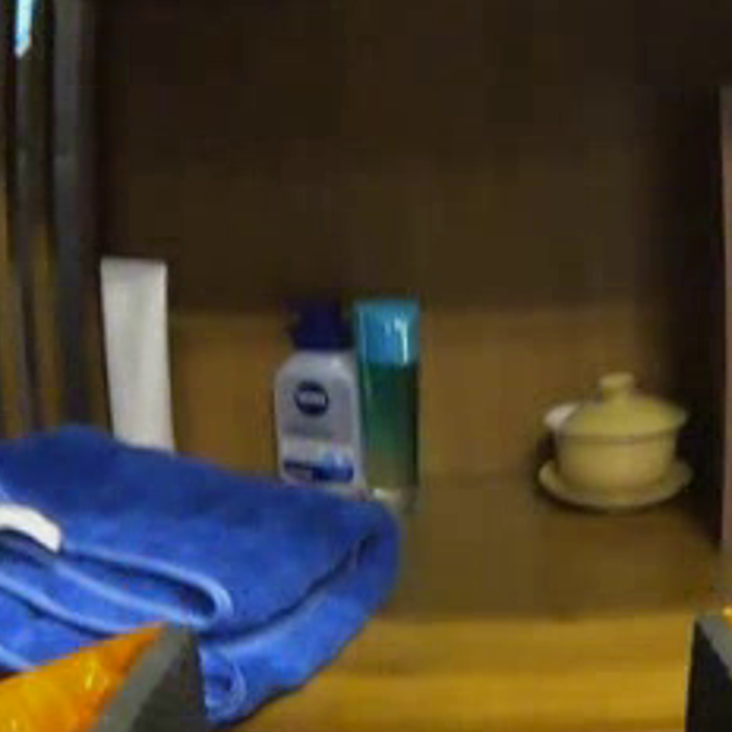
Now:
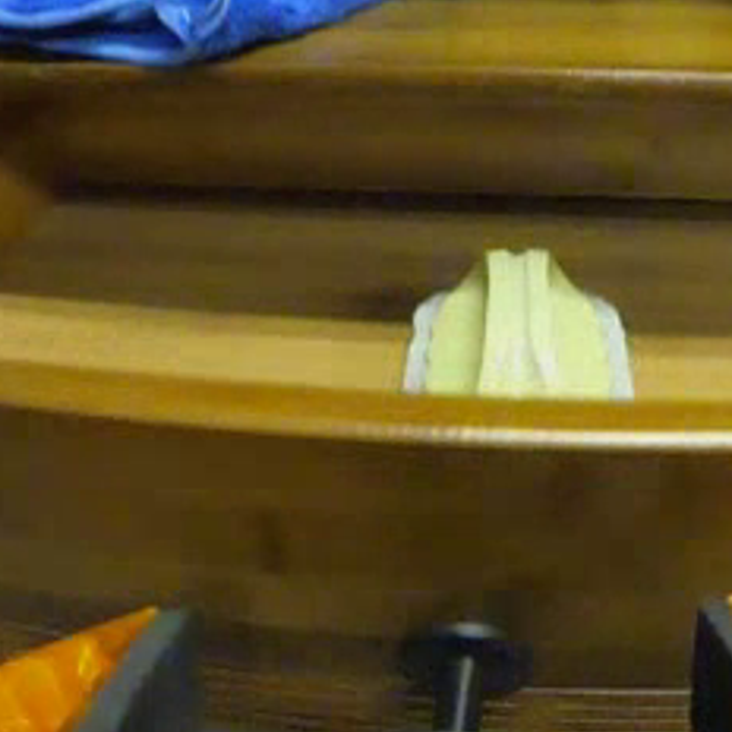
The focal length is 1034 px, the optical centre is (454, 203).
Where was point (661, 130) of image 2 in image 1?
hidden
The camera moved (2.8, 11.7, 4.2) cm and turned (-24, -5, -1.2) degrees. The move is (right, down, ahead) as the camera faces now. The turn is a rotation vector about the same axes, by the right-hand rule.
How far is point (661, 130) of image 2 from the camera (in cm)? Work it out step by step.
Match in image 1: hidden, so can't triangulate
Depth: about 47.0 cm
